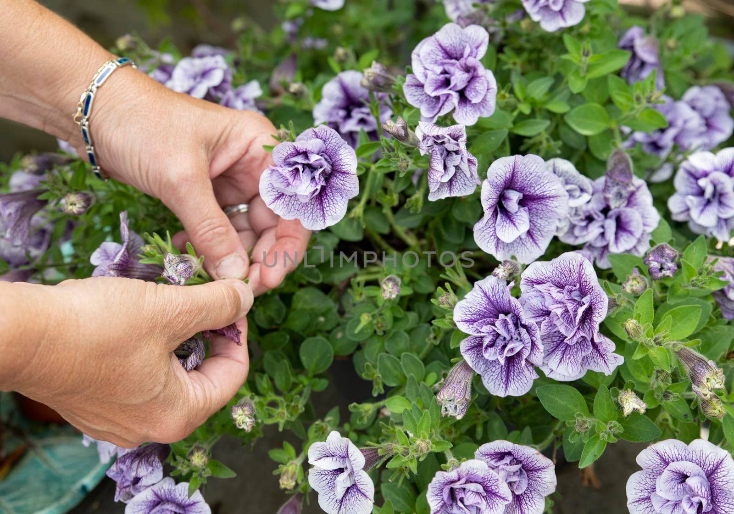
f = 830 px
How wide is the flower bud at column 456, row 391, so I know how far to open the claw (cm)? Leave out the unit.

1.7

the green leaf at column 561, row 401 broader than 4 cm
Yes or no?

no

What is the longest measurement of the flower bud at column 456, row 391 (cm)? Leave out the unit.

3.1

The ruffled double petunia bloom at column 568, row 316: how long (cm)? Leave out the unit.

6.4

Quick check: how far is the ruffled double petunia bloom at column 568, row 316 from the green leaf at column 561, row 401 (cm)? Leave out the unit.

5.7

